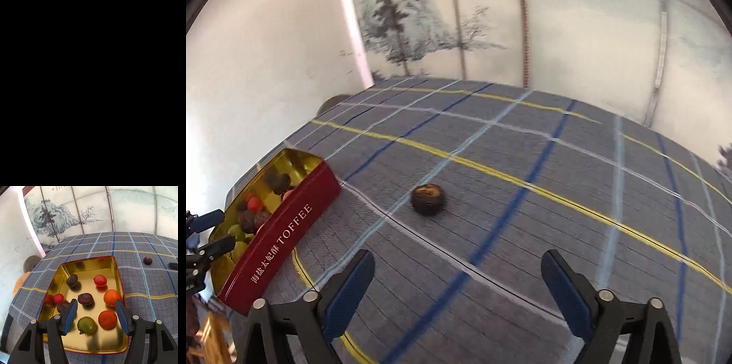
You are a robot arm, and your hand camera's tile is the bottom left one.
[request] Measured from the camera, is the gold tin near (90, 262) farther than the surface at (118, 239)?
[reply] No.
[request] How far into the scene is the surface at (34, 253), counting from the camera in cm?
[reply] Approx. 144.1cm.
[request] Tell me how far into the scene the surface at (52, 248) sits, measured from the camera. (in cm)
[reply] Approx. 148.3cm.
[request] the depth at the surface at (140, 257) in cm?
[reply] Approx. 27.5cm.
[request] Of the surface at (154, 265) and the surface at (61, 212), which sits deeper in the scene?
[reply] The surface at (61, 212).
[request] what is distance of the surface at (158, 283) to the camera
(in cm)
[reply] Approx. 17.9cm.
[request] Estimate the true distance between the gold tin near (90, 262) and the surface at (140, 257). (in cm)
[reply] Approx. 19.6cm.
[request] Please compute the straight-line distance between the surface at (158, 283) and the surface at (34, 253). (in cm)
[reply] Approx. 189.6cm.
